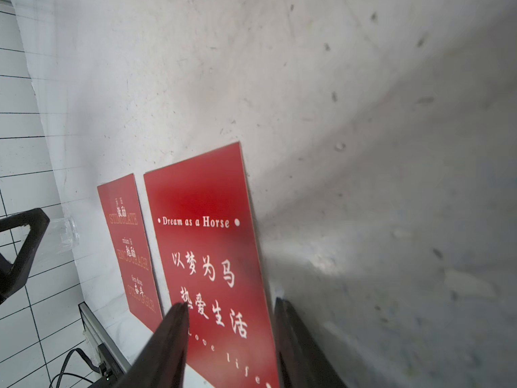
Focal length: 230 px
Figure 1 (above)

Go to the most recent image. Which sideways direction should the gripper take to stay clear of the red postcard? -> Right
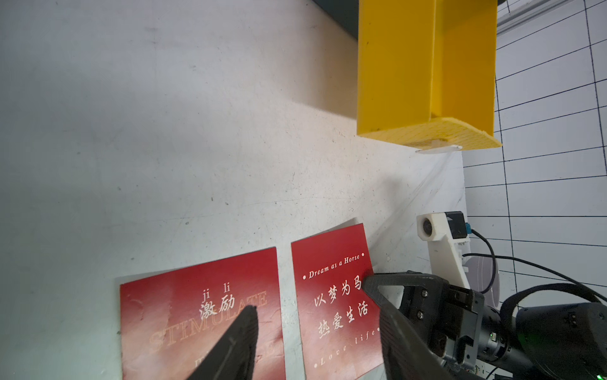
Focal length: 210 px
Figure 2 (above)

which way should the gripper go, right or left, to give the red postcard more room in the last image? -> Right
